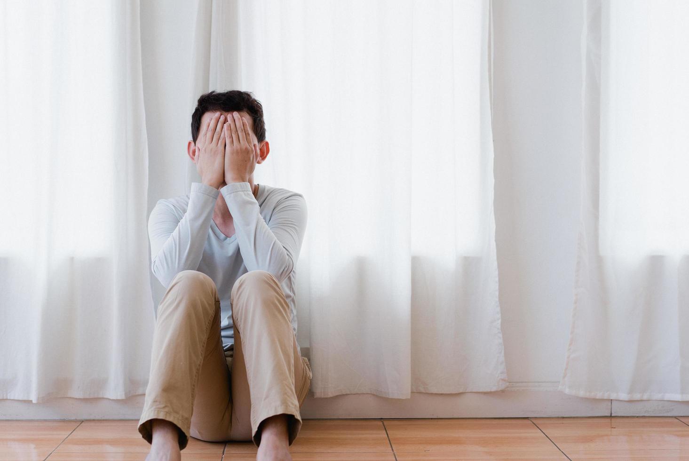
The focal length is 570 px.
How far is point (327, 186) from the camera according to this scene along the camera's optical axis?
192 centimetres

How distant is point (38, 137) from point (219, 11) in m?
0.73

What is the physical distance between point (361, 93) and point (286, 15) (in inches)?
14.2

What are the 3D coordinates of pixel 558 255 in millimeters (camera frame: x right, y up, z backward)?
(763, -90, -2029)

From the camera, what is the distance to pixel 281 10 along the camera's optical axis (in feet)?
6.25

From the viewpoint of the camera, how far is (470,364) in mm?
1964

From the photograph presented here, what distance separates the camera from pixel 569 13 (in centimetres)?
201

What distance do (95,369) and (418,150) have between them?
132 centimetres

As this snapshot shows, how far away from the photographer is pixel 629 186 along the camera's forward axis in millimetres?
1959

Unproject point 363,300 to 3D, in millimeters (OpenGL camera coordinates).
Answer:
(64, -238, -1940)

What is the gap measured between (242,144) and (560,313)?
126 cm

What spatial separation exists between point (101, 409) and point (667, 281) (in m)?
1.98

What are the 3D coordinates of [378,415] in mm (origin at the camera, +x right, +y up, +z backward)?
(118, -643, -1986)

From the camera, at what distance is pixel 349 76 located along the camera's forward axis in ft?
6.27

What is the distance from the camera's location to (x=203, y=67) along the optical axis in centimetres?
191

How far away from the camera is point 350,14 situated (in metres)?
1.90

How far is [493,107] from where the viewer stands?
2.00 metres

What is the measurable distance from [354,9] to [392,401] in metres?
1.34
